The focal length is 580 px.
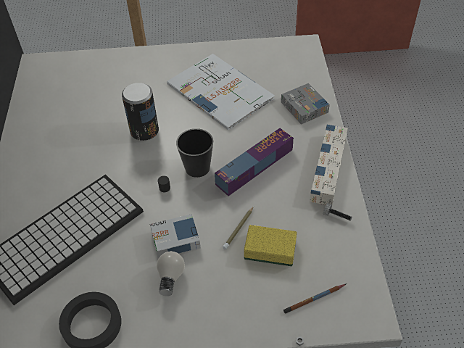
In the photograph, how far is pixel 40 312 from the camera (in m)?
1.06

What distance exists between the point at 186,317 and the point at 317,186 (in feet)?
1.21

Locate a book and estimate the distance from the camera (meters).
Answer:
(220, 90), 1.412 meters

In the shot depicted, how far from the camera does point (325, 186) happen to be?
1178mm

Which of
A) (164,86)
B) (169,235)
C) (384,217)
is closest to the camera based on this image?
(169,235)

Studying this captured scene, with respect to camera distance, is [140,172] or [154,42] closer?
[140,172]

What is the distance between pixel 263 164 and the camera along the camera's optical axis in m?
1.24

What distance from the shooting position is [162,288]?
103.8 centimetres

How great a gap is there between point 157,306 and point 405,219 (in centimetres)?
112.0

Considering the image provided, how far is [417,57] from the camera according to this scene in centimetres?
245.0

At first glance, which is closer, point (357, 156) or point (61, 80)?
point (61, 80)

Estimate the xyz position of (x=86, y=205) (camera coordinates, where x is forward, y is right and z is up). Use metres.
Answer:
(1.190, -0.297, -0.064)

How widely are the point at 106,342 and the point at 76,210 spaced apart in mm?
297

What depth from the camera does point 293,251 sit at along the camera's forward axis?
1.09 meters

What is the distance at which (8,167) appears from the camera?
50.50 inches

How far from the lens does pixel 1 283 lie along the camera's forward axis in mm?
1080

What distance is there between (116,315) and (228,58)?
756 mm

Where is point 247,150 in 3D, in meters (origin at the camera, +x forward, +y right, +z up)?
(1.242, 0.033, 0.050)
